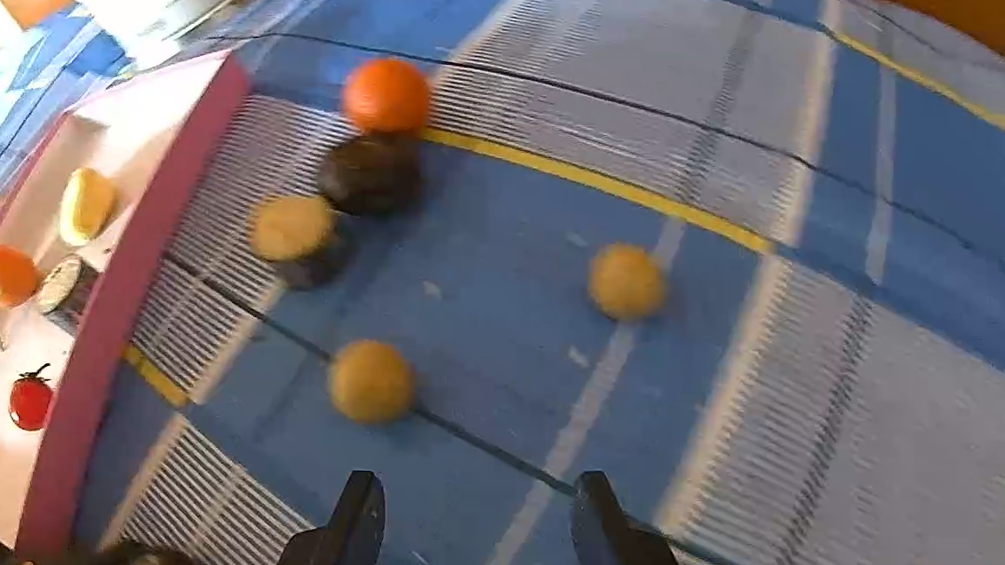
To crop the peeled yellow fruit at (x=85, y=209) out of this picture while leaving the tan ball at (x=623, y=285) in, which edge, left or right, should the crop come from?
left
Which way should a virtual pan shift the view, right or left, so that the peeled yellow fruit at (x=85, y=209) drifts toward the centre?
left
